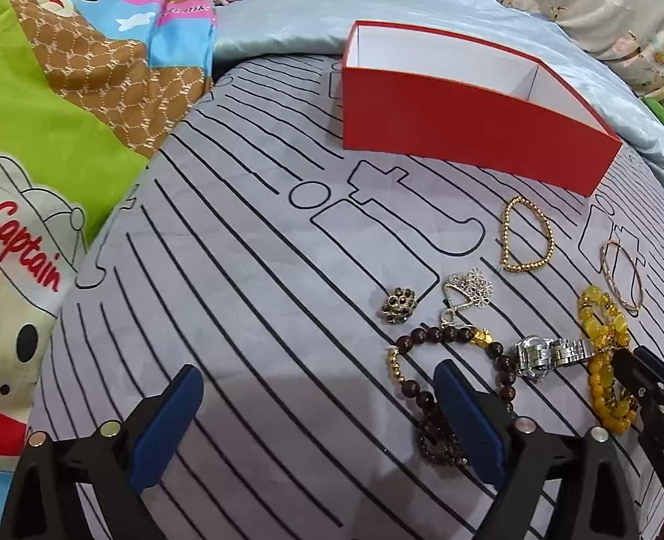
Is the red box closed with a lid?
No, the red box is open at the top.

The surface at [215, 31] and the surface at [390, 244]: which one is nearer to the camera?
the surface at [390, 244]

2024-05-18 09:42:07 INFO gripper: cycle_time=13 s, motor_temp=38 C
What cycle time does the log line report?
The log line reports a cycle time of 13 s.

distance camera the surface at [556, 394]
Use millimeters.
116 mm

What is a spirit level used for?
A spirit level is used to check whether a surface is perfectly horizontal or vertical.

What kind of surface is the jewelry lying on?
It is lying on a pale grey cloth printed with dark lines and outlined shapes.

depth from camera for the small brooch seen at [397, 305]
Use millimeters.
134 mm

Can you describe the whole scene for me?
Several pieces of jewelry, including beaded bracelets and a silver-coloured watch, are spread over a grey patterned cloth near an open red box with a white inside. Colourful fabric with cartoon designs lies on the left, and dark gripper fingers with blue pads reach in from the bottom.

